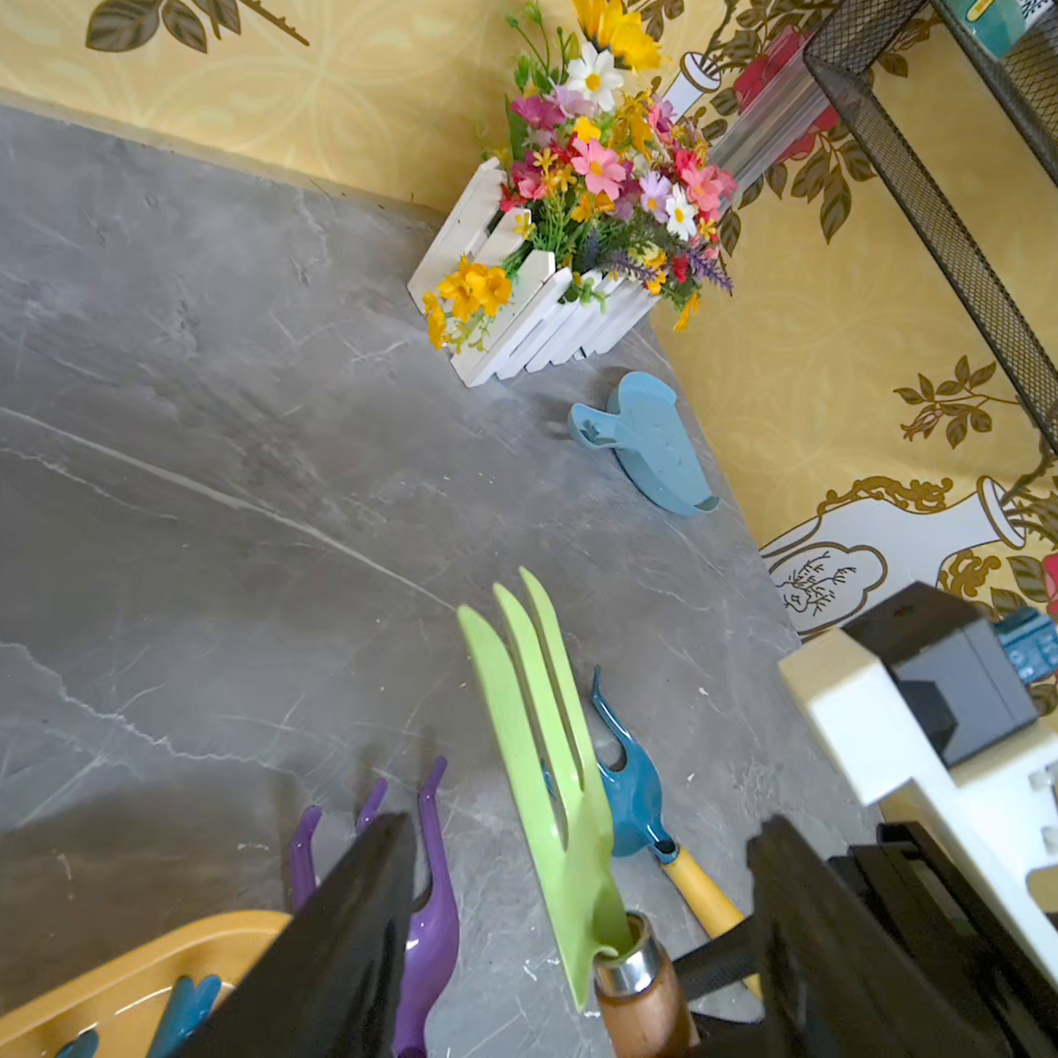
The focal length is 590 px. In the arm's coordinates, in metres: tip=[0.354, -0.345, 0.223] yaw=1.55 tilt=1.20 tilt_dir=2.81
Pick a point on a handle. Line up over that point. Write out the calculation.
Handle: pixel (699, 897)
Spot straight below the gripper: (231, 915)
Error right in the image: about 0.260 m
Error up in the image: about 0.016 m
Image right, in the arm's axes = (cos(yaw), sin(yaw)) = (cos(1.55), sin(1.55)) = (0.021, 1.000)
Image up, in the arm's axes = (-sin(yaw), cos(yaw)) = (-1.000, 0.021)
Move = error right * image right + error up * image up = 0.260 * (0.021, 1.000) + 0.016 * (-1.000, 0.021) = (-0.011, 0.260) m
New position = tip + move = (0.354, -0.345) + (-0.011, 0.260) = (0.343, -0.085) m
Length of the move = sqrt((-0.011)^2 + 0.260^2) = 0.260 m
Lined up to begin with (within 0.02 m)? 0.260 >= 0.02, so no
